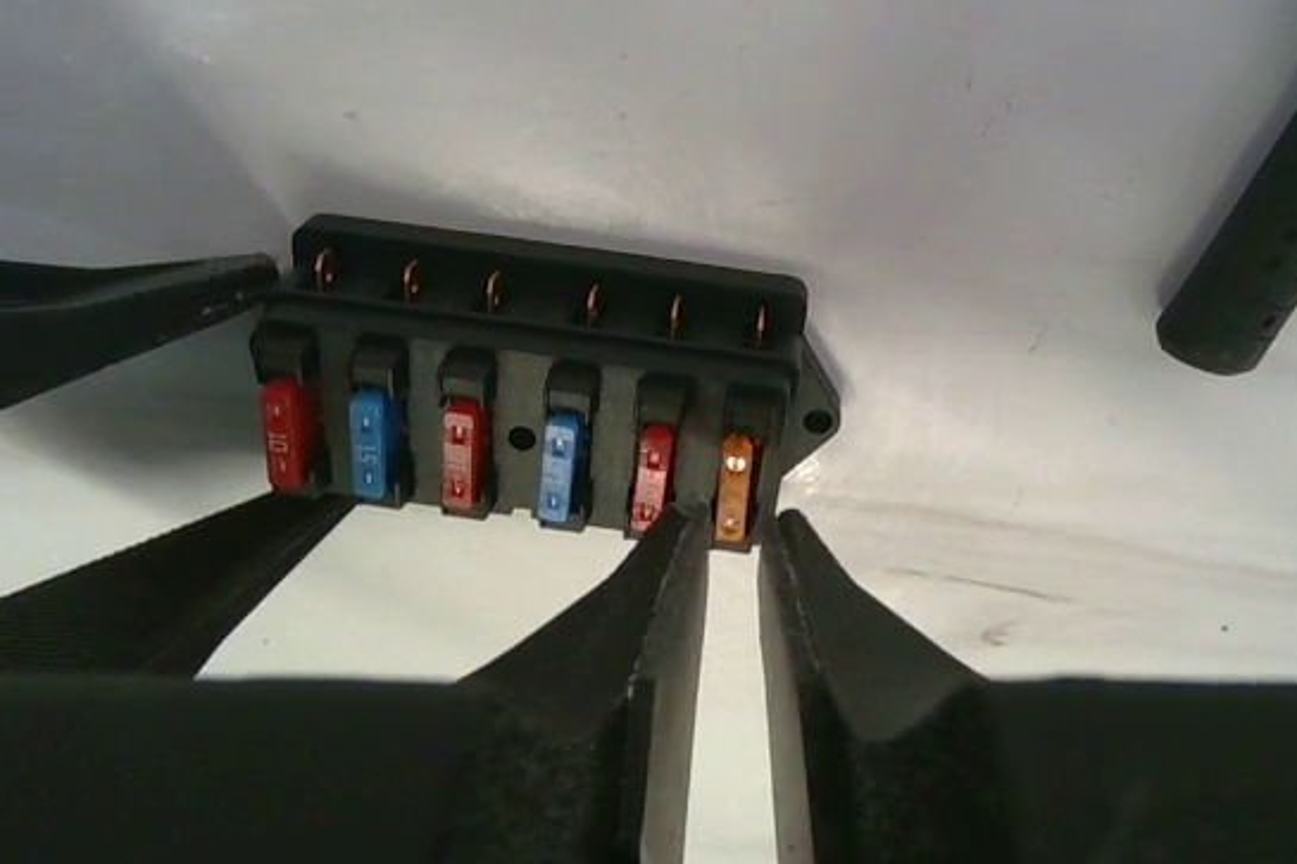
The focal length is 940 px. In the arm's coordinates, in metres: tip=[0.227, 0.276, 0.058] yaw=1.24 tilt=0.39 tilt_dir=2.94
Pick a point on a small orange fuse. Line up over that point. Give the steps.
Small orange fuse: pixel (738, 453)
Going straight down, the gripper lands at: (725, 453)
Offset right in the image ≈ 0.003 m
Offset up in the image ≈ 0.001 m
Image right, in the arm's axes = (cos(yaw), sin(yaw)) = (cos(1.24), sin(1.24)) = (0.325, 0.946)
Image up, in the arm's axes = (-sin(yaw), cos(yaw)) = (-0.946, 0.325)
Move = offset right × image right + offset up × image up = 0.003 × (0.325, 0.946) + 0.001 × (-0.946, 0.325) = (0.000, 0.003) m
Target = tip + move = (0.227, 0.276) + (0.000, 0.003) = (0.227, 0.279) m
Length of the move = √(0.000² + 0.003²) = 0.003 m
Already lined up (within 0.02 m)? 0.003 < 0.02, so yes
